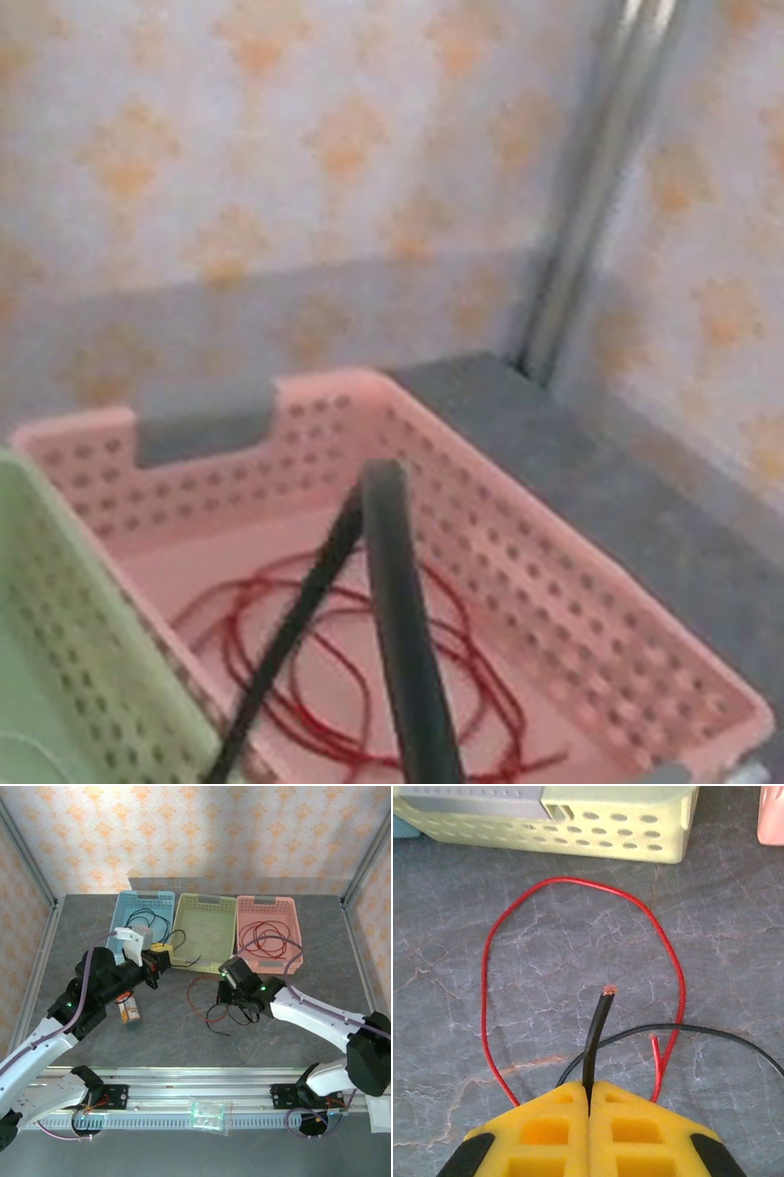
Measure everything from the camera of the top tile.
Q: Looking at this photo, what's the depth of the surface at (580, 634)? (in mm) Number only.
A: 625
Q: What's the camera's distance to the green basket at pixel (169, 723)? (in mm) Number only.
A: 481
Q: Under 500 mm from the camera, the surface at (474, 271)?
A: No
